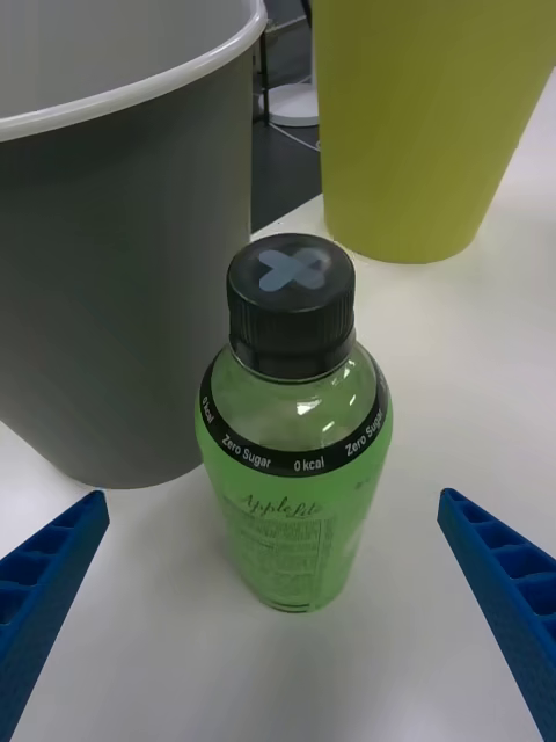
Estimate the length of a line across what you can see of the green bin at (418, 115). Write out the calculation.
True size: about 16.5 cm
Edge pixels: (319, 132), (522, 132)
Size in pixels = 522 - 319 = 203 px
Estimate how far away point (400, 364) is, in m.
0.353
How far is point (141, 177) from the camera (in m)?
0.142
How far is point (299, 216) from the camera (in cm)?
49.3
